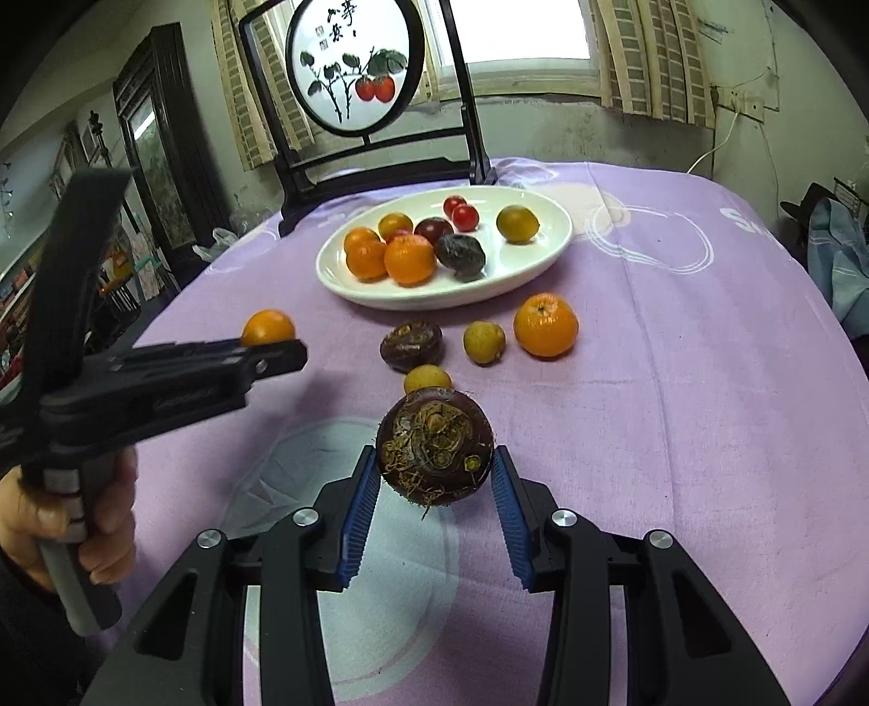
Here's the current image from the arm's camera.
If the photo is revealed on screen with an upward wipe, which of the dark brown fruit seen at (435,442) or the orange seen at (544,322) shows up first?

the dark brown fruit

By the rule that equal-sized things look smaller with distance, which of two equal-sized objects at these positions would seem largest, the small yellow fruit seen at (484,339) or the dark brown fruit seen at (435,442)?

the dark brown fruit

